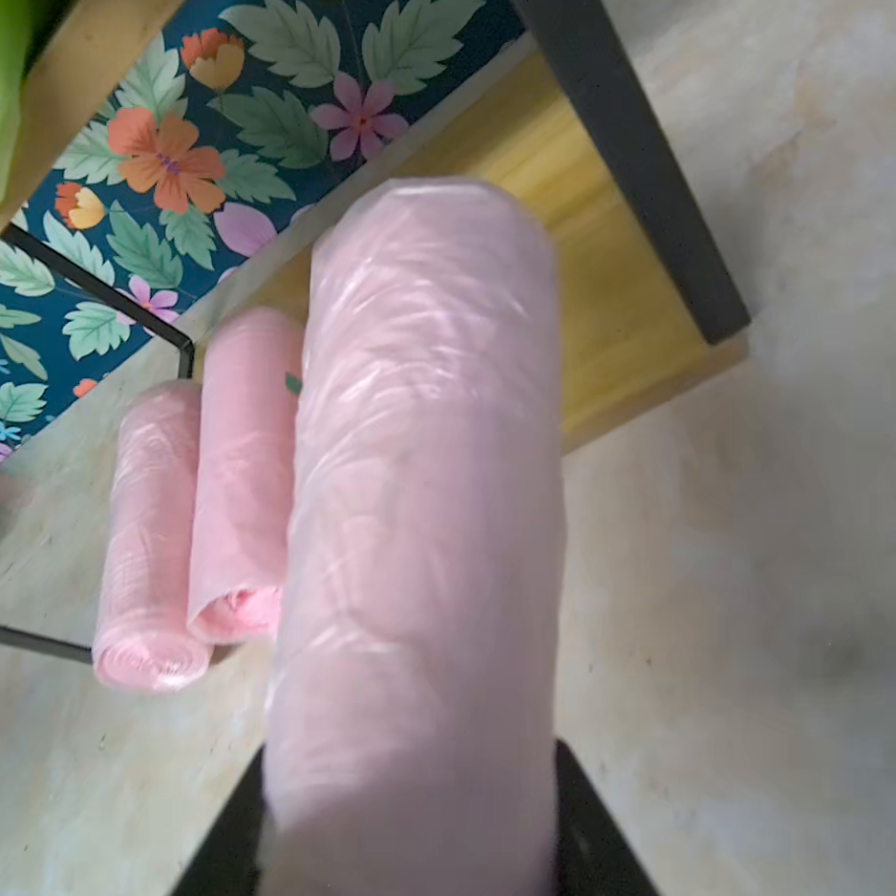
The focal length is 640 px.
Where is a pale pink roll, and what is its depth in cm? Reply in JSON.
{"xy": [253, 358], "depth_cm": 28.1}
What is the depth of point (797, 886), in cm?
13.8
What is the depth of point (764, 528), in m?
0.171
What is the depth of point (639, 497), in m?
0.196
